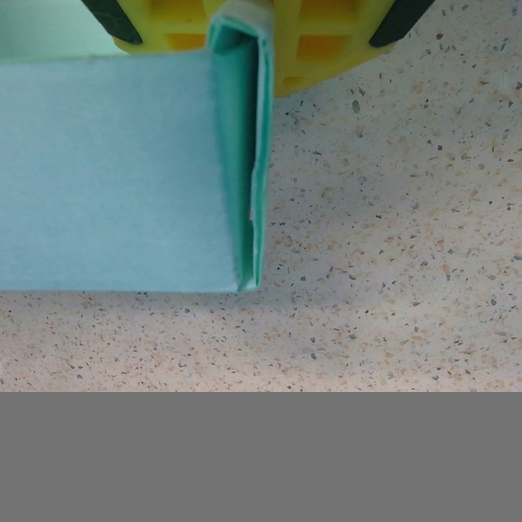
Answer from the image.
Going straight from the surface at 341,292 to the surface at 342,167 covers 6.8 centimeters.
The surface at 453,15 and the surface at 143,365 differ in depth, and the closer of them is the surface at 453,15.
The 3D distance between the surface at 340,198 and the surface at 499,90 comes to 7.9 centimeters.
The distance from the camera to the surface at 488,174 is 14.0 centimeters.
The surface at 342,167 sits 15.0 centimeters from the camera.
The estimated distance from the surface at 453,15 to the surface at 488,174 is 6.8 centimeters.
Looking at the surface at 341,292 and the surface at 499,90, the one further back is the surface at 341,292.
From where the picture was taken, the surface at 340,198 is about 15.5 centimeters away.
